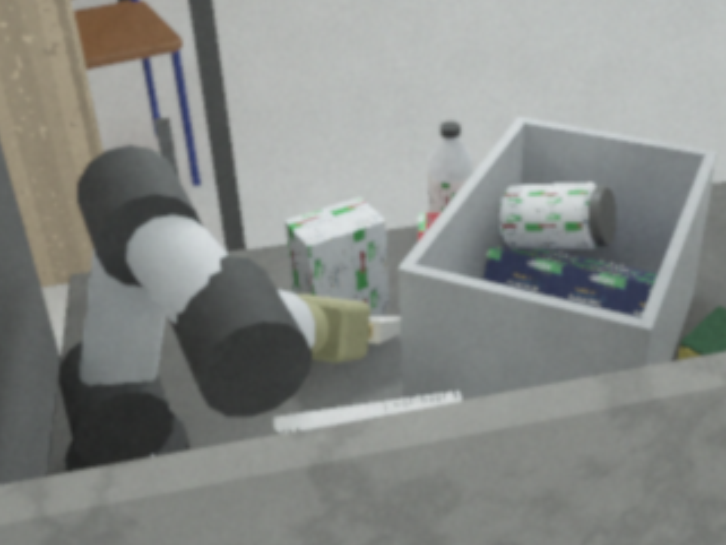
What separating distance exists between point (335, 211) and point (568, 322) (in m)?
0.373

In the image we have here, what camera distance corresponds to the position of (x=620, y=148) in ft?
3.917

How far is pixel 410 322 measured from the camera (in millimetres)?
1013

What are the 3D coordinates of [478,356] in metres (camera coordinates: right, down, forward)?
(0.122, 0.087, 0.995)

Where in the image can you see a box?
(571, 279)

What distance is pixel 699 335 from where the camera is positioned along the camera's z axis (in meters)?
1.142

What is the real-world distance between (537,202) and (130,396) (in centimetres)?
52.0

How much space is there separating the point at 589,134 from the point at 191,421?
0.604m

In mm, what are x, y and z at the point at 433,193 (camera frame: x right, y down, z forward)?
(103, -114, 1364)

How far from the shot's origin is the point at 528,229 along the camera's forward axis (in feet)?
3.789

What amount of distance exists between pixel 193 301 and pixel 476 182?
42.6cm

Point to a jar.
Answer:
(557, 215)

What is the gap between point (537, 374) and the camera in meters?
0.971

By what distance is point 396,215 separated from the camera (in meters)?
2.715

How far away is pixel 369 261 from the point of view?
118.0 centimetres

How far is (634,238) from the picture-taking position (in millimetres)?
1257
